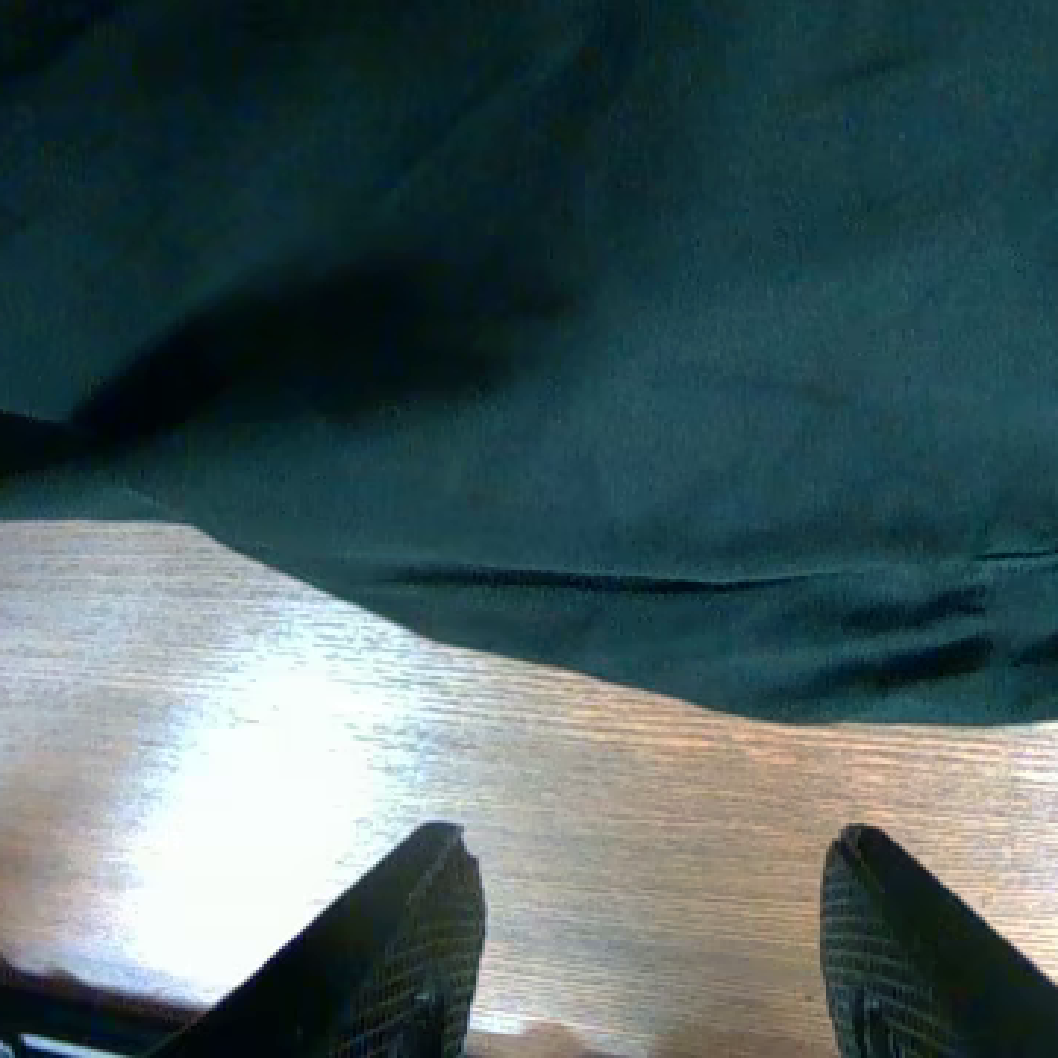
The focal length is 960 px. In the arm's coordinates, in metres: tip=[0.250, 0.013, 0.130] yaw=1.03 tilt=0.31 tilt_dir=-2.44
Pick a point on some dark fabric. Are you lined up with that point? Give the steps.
Dark fabric: pixel (886, 357)
Spot straight below the gripper: (816, 515)
Error right in the image: about 0.012 m
Error up in the image: about 0.034 m
Image right, in the arm's axes = (cos(yaw), sin(yaw)) = (cos(1.03), sin(1.03)) = (0.515, 0.857)
Image up, in the arm's axes = (-sin(yaw), cos(yaw)) = (-0.857, 0.515)
Move = error right * image right + error up * image up = 0.012 * (0.515, 0.857) + 0.034 * (-0.857, 0.515) = (-0.023, 0.028) m
Goal = tip + move = (0.250, 0.013) + (-0.023, 0.028) = (0.227, 0.041) m
Distance to move = sqrt((-0.023)^2 + 0.028^2) = 0.036 m
Lined up (within 0.02 m)? 0.036 >= 0.02, so no
